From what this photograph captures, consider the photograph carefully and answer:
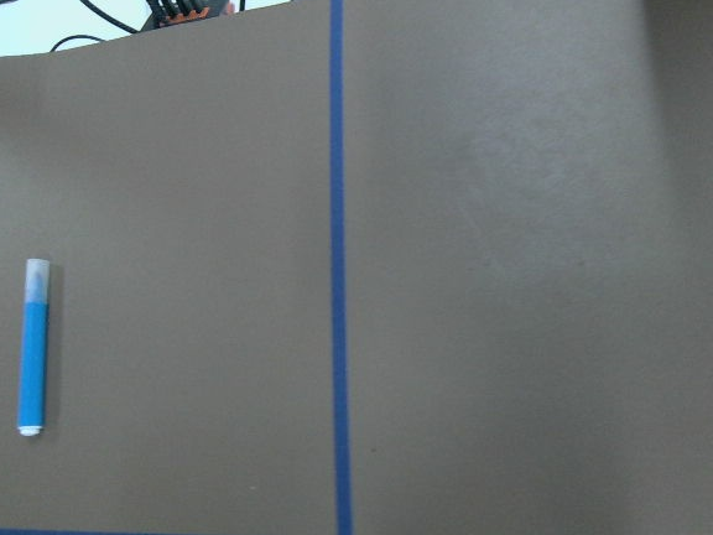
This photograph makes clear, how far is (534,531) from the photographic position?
0.32 meters

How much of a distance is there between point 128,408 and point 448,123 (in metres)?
0.30

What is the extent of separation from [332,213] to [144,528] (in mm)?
247

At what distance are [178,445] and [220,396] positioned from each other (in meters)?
0.04

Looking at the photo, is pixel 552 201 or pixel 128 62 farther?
pixel 128 62

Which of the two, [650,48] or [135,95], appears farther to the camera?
[135,95]

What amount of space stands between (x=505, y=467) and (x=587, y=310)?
0.343 ft

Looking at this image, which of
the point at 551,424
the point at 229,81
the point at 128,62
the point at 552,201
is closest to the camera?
the point at 551,424

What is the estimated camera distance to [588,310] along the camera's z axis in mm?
337

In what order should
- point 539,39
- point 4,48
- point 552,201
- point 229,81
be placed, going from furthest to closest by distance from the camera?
point 4,48 → point 229,81 → point 539,39 → point 552,201

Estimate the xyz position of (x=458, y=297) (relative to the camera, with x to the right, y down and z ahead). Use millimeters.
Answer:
(65, 19, 361)

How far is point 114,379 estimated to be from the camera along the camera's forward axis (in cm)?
41.7

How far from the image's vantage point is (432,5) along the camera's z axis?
16.60 inches

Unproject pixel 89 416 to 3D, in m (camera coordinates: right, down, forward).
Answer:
(-0.193, 0.108, 0.416)

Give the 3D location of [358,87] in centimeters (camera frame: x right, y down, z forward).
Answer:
(0.1, -13.2, 42.2)

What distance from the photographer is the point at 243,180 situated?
1.411 ft

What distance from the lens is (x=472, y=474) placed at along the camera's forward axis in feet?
1.09

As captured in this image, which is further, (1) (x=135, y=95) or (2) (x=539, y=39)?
(1) (x=135, y=95)

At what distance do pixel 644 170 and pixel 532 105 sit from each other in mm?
82

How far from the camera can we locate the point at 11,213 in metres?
0.49

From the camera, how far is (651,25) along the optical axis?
371 millimetres

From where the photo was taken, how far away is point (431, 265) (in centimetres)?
37.2

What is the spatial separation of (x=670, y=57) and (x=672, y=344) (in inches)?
7.25
